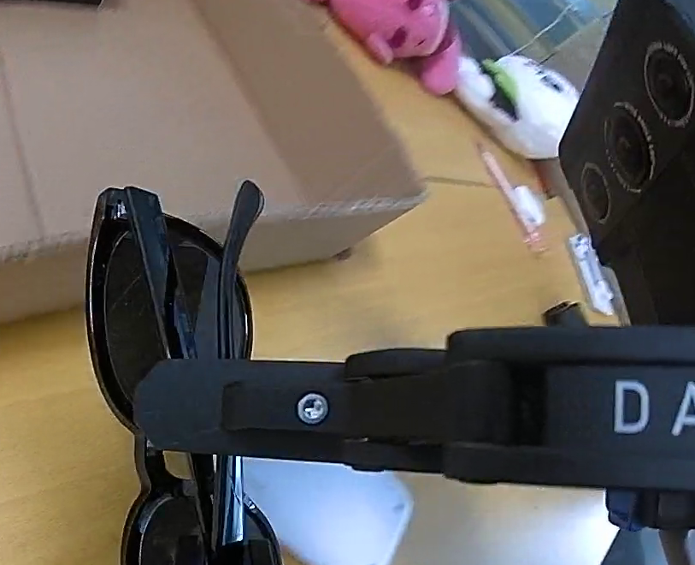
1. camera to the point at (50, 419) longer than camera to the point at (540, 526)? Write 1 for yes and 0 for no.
0
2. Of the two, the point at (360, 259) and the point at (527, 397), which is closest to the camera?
The point at (527, 397) sits closer.
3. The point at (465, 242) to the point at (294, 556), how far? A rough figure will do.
0.34 meters or so.
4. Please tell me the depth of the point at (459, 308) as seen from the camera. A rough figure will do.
About 0.43 meters from the camera.
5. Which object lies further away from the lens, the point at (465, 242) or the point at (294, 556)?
The point at (465, 242) is further away.
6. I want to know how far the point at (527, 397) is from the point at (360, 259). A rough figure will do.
Around 0.30 meters.
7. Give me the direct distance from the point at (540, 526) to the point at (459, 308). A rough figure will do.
approx 0.19 meters
